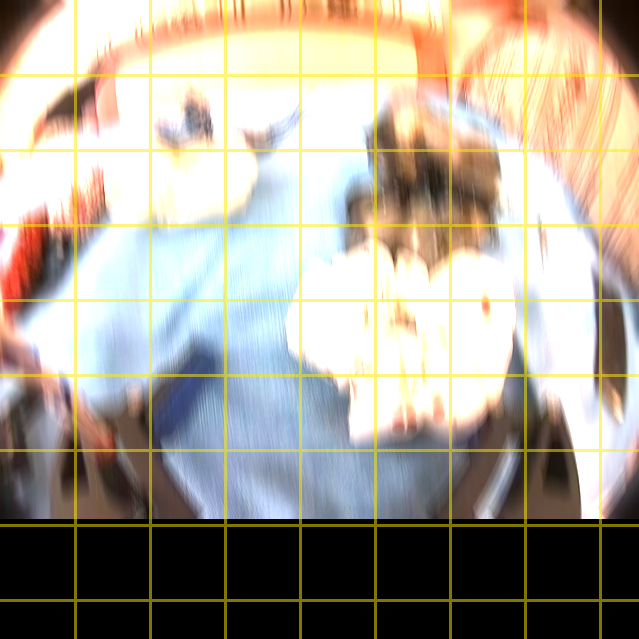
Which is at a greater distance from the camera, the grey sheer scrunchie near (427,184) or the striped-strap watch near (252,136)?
the striped-strap watch
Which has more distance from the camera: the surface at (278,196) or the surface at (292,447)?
the surface at (278,196)
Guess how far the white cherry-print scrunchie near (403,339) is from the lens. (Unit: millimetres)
~75 mm
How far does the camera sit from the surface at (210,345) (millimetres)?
~107 mm
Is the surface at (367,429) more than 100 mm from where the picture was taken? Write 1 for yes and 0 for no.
0
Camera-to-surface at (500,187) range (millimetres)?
~187 mm
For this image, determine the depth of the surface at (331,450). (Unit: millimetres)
~83 mm
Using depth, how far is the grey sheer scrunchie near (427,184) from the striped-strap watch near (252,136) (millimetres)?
~163 mm
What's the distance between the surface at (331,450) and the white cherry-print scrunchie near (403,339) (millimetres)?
~56 mm
